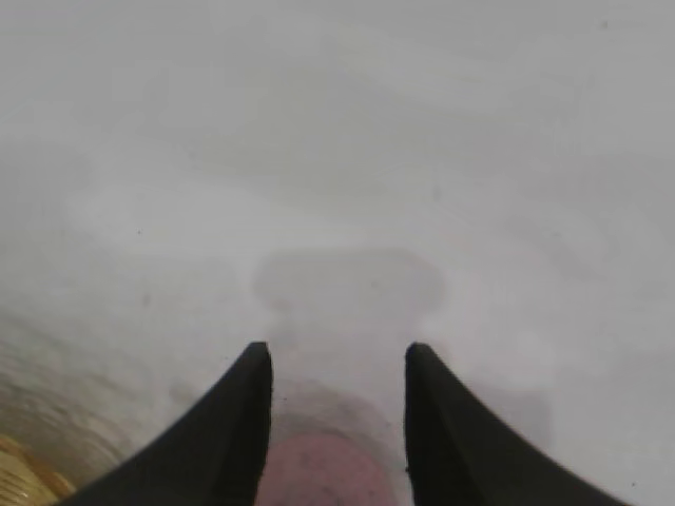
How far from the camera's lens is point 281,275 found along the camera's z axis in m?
0.27

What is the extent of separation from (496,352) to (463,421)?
0.18 metres

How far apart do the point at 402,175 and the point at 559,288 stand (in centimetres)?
9.4

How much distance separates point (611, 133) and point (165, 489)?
275 mm

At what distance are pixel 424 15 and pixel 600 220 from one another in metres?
0.14

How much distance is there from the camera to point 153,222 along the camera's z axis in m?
0.27

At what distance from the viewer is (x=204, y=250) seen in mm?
271

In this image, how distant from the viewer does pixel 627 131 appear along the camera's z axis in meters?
0.28

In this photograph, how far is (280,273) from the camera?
26.8 cm

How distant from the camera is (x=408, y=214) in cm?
27.1

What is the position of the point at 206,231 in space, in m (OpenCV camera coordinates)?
(-0.068, -0.005, 0.272)

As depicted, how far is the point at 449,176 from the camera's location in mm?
274

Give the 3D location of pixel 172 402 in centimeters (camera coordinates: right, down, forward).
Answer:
(-8.0, 7.6, 25.8)

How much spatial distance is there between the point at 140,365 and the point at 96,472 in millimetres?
52

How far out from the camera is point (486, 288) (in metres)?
0.26

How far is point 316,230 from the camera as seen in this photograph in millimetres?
271

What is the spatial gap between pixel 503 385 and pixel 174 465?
8.28 inches

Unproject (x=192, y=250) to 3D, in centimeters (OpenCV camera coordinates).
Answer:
(-7.4, 0.5, 27.1)
